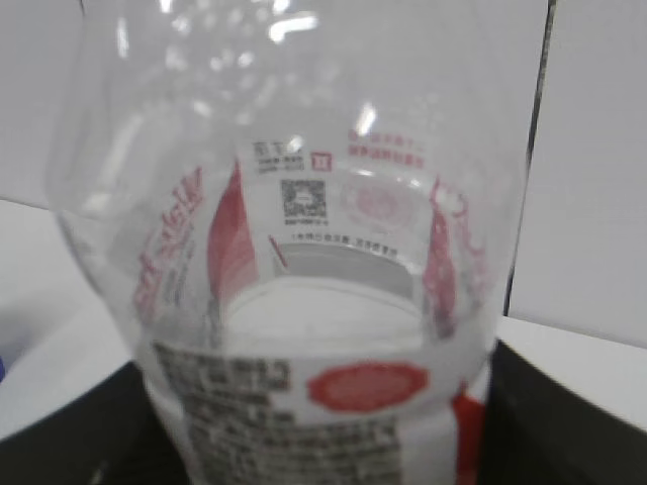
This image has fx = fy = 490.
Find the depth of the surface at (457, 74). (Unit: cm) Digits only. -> 31
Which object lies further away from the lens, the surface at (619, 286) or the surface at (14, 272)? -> surface at (14, 272)
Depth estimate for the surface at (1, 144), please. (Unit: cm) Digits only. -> 57
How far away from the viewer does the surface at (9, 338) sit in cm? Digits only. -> 38
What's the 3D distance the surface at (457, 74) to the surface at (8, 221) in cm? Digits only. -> 52
